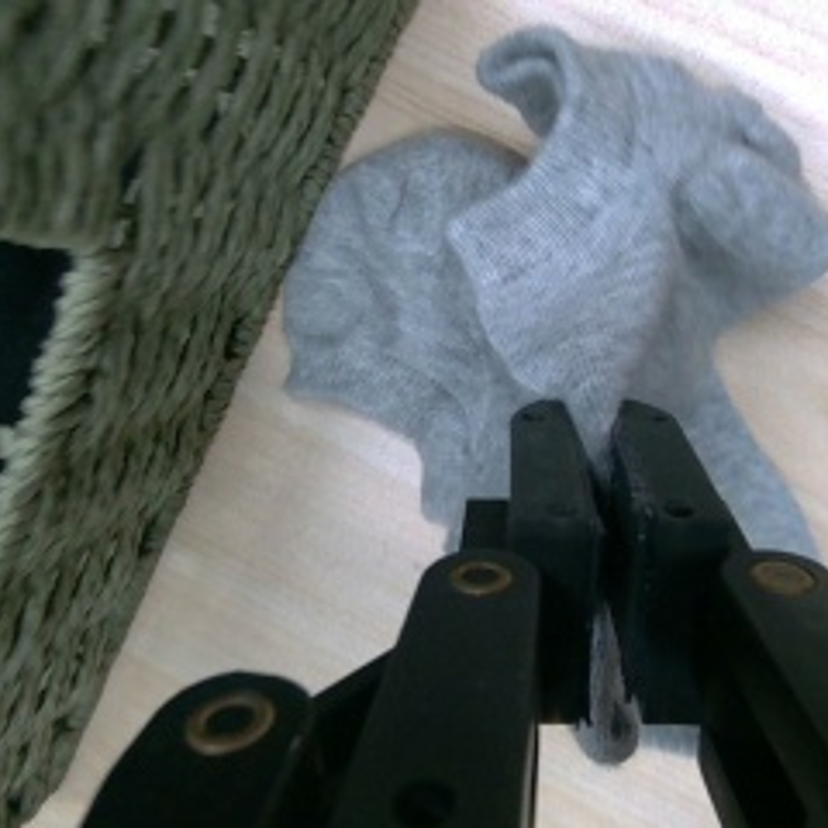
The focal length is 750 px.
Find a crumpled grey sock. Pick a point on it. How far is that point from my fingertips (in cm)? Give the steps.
Where the fingertips would meet: pixel (578, 471), depth ≈ 11.2 cm
Crumpled grey sock: pixel (567, 291), depth ≈ 12.2 cm
Ahead = object depth - fingertip depth = 12.2 - 11.2 = 1.0 cm
Right of the fingertips ≈ -0.1 cm
Down from the fingertips ≈ -2.8 cm
Distance = √(ahead² + right² + down²) = √(1.0² + (-0.1)² + (-2.8)²) = 3.0 cm
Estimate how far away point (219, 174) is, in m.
0.127
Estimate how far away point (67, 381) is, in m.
0.113
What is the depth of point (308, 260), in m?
0.171
